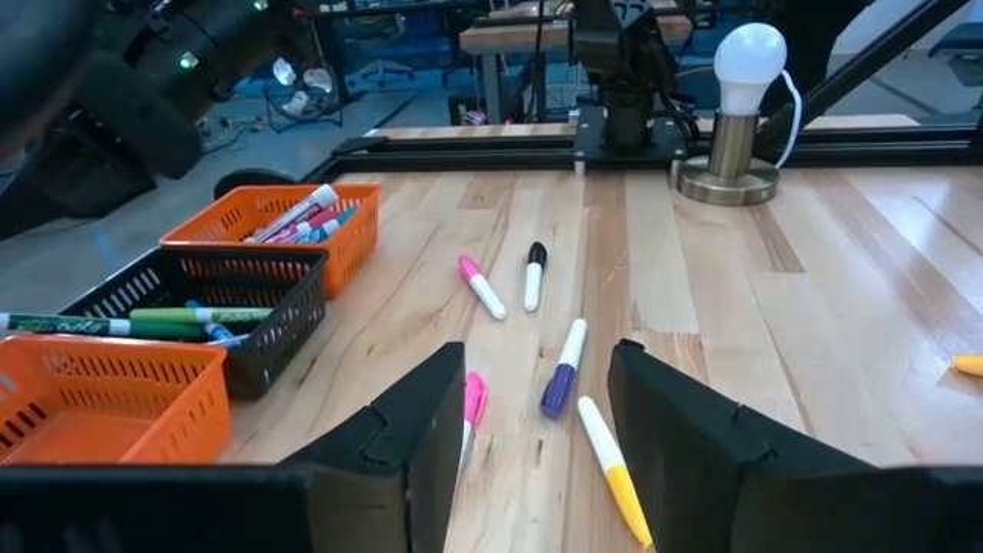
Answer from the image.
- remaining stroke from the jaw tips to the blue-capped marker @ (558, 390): 6 inches
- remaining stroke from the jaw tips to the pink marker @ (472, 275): 11 inches
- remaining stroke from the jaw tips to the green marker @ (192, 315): 9 inches
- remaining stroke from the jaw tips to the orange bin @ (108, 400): 6 inches
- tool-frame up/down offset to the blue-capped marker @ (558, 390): 4 inches down
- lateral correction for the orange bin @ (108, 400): Left
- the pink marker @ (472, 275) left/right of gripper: Left
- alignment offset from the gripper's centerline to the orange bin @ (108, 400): 10 inches left, 5 inches down
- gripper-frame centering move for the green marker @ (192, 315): 9 inches left, 3 inches down
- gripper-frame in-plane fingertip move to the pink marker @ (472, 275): 1 inch left, 3 inches down
